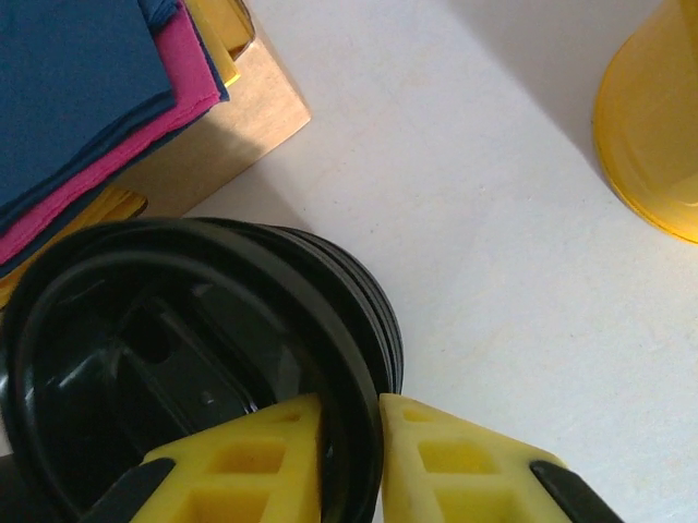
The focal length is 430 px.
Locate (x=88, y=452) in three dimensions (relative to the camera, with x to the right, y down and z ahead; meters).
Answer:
(-0.064, 0.047, 0.105)

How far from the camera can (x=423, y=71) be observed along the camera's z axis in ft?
0.547

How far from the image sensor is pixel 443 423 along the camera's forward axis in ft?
0.250

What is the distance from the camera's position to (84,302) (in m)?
0.093

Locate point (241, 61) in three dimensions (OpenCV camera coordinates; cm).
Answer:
(-3.0, -5.6, 12.0)

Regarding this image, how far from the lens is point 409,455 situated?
0.066 meters

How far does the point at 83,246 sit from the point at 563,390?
0.493 ft

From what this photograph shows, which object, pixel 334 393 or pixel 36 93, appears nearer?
pixel 334 393

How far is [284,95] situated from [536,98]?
0.093m

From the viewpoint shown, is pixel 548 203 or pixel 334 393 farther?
pixel 548 203

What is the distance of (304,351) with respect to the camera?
0.074m

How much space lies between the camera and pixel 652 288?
0.146 metres

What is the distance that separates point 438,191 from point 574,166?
1.92 inches

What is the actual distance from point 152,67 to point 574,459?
17.8 cm

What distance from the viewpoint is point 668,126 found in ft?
0.371

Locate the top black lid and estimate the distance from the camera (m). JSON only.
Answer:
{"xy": [164, 360], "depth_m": 0.105}

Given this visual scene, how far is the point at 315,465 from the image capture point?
70 millimetres

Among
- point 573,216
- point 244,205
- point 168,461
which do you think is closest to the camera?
point 168,461
